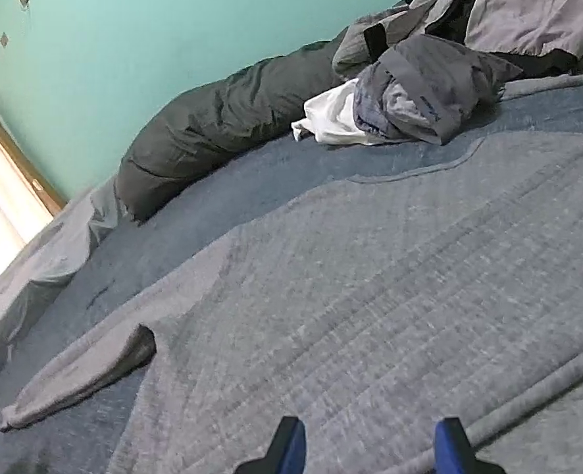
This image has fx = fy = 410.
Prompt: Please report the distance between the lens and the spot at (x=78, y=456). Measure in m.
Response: 0.350

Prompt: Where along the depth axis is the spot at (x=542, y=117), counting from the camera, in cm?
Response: 40.6

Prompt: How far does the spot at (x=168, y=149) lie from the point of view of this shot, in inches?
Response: 40.4

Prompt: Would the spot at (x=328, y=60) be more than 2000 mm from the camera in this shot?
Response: No

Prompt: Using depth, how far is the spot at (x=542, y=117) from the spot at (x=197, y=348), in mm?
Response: 461

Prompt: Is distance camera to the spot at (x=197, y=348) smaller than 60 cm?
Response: Yes

